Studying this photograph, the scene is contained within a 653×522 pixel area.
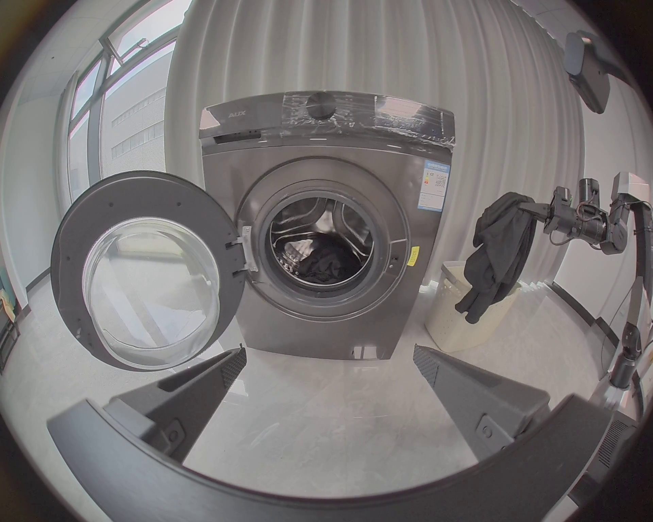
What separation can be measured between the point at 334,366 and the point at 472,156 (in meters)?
1.299

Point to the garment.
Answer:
(497, 255)

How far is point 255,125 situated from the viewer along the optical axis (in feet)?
0.979

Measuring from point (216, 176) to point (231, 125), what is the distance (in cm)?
12.5

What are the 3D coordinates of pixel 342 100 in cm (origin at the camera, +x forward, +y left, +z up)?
(27.7, -3.3, 31.9)

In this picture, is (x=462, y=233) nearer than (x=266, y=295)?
No

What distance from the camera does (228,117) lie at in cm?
29.2

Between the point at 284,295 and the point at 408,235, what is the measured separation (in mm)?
378

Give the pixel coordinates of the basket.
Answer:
(453, 315)

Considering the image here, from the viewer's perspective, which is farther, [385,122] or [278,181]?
[278,181]

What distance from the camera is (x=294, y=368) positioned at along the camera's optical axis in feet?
2.019

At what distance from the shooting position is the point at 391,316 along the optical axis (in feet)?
1.706

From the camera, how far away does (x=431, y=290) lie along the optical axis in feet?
3.608

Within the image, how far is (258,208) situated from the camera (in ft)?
1.325

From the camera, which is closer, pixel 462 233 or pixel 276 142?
pixel 276 142

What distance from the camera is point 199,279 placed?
317 millimetres

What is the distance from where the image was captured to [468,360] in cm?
60.2

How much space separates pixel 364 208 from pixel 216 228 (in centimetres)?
33.1

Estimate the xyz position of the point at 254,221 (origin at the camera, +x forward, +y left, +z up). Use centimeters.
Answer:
(41.8, 17.8, 9.7)
